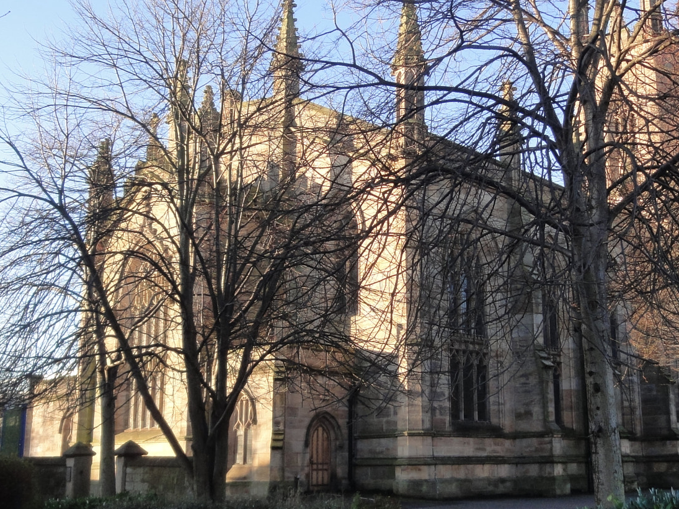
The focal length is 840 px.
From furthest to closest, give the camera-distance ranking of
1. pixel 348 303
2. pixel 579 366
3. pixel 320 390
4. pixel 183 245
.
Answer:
pixel 579 366
pixel 320 390
pixel 183 245
pixel 348 303

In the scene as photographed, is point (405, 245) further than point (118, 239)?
No

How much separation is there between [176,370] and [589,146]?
992 centimetres

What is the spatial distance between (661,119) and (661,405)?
24463mm

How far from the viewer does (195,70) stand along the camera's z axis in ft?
52.6

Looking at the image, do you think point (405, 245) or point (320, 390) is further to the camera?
point (320, 390)

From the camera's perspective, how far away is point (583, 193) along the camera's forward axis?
27.7ft

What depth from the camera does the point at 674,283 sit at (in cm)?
642

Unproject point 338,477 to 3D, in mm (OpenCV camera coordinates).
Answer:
(-24, 6608, 24714)

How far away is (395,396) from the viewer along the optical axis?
1929 centimetres

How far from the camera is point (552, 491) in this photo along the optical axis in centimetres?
2591

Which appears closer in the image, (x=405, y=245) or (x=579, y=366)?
(x=405, y=245)

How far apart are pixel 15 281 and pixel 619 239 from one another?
35.3ft

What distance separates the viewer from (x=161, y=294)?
16221mm

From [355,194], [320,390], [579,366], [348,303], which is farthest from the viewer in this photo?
[579,366]

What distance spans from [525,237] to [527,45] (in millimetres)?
1987

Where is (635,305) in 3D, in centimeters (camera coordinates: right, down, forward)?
(424, 73, 1164)

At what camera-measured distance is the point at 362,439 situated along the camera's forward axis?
983 inches

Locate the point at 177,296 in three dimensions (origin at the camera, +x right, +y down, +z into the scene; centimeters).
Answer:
(-285, 74, 1512)

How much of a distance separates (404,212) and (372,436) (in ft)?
49.5

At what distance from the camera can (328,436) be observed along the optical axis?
2493 cm

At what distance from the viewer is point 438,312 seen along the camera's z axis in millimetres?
9299

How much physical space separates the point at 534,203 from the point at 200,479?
9125 millimetres
